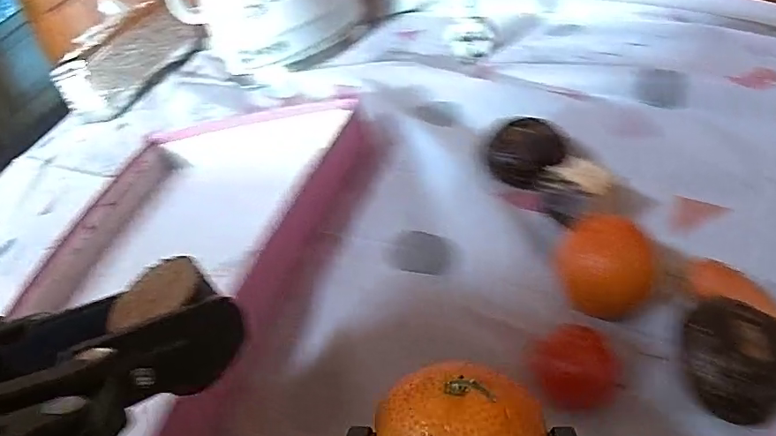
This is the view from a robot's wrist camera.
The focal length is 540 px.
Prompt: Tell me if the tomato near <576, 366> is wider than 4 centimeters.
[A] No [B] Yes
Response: A

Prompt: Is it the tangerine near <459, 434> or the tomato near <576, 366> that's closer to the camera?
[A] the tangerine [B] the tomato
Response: A

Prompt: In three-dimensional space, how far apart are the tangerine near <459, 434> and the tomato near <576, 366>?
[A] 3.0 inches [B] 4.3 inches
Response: A

